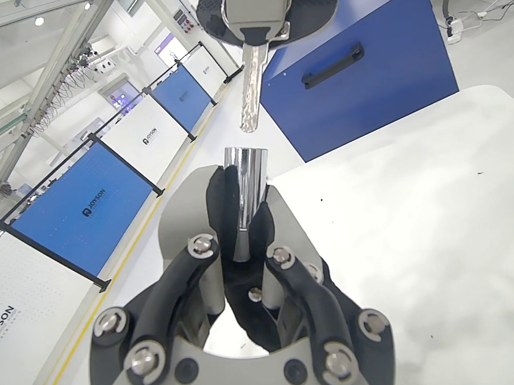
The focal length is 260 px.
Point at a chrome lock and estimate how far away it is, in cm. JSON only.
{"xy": [243, 184], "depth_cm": 10.7}
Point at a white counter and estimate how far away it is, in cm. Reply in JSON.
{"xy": [452, 237], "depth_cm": 32.6}
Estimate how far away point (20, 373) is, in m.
2.135
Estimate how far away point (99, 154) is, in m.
3.269
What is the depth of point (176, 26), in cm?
526.0
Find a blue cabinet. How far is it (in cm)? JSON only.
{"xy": [362, 66], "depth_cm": 54.6}
